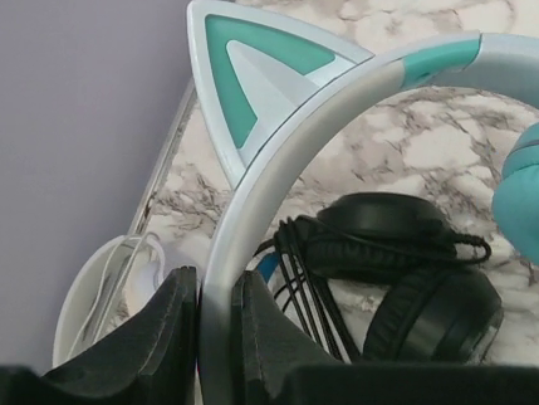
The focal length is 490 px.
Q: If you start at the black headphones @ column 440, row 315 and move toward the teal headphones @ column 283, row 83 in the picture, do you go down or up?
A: Up.
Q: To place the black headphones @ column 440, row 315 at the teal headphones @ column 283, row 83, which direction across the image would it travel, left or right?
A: Left.
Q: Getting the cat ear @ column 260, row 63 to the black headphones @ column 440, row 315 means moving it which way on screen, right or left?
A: Right.
